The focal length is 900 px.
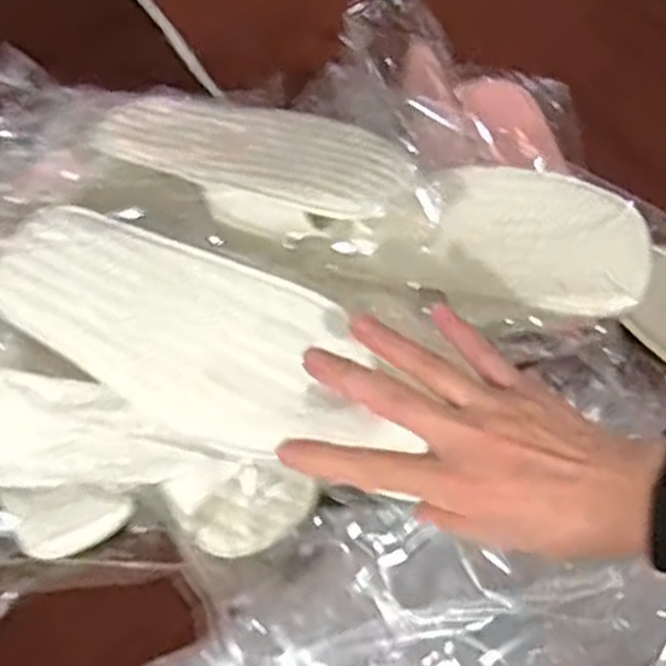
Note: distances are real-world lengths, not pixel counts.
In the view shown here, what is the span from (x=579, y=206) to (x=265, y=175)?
0.201m

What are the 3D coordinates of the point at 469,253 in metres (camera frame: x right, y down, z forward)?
(0.090, -0.052, 0.571)

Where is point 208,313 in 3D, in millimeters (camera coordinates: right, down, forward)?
(-65, -12, 525)

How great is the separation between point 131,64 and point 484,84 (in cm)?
49.4

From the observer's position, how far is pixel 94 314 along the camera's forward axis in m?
0.542

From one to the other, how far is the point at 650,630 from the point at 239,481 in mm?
285

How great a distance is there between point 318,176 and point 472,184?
0.102m

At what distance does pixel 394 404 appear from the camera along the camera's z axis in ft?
1.433

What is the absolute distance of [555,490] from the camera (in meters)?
0.409

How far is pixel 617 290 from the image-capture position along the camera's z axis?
1.750ft

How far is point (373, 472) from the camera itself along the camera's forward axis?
1.425ft

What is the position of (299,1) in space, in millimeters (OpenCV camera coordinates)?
(-31, -349, 951)

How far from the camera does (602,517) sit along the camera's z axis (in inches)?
15.90

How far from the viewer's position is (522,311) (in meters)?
0.555

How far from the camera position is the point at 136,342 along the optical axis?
0.528m

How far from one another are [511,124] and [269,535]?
37.3cm

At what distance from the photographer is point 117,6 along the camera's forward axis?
40.67 inches

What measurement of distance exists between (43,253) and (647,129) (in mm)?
501
